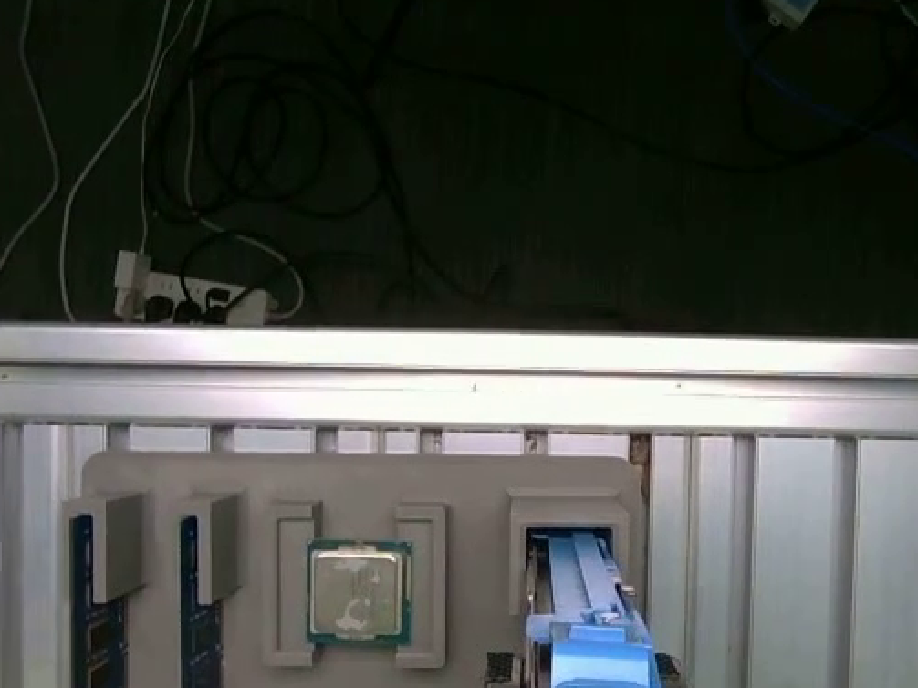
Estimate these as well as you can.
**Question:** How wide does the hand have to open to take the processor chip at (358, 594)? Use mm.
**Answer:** I'd put it at 37 millimetres.

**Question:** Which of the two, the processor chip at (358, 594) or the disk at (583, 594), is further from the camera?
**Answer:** Looks like the processor chip.

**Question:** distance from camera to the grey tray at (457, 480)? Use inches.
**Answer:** Depth: 10.5 inches.

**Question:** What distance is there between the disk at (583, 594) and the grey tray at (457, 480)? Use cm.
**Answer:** Around 10.1 centimetres, point to point.

